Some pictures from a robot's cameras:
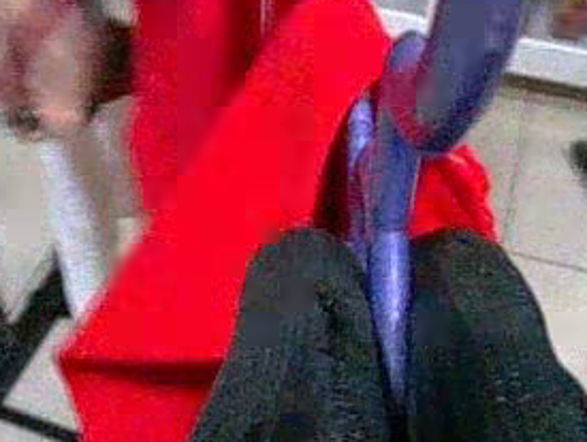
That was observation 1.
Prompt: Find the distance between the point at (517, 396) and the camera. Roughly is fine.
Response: 7cm.

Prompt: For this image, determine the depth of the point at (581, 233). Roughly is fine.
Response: 116cm.

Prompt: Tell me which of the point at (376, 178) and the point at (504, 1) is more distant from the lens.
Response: The point at (376, 178).

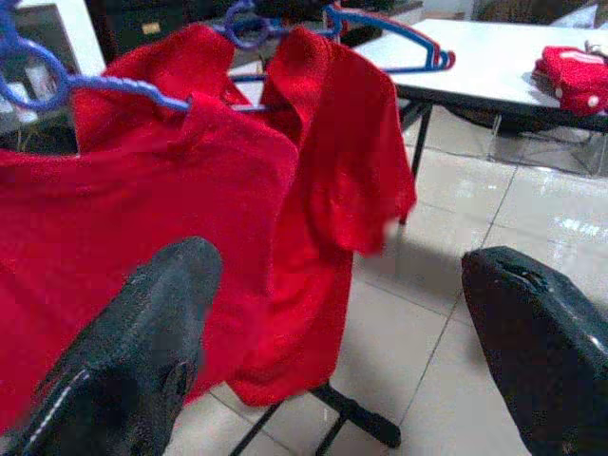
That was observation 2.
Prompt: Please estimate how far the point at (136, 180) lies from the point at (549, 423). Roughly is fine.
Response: 26cm.

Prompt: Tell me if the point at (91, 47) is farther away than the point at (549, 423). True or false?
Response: True.

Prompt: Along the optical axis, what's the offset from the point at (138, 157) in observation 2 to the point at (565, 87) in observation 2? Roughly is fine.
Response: 22cm.

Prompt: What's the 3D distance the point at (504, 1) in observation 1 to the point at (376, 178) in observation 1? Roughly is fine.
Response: 3cm.

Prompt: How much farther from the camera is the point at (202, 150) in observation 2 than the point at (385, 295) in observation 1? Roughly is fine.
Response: 18cm.

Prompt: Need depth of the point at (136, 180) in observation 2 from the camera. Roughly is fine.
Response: 26cm.

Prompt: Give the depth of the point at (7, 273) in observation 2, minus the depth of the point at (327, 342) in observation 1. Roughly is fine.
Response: 19cm.

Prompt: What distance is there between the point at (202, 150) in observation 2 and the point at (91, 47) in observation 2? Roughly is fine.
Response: 81cm.

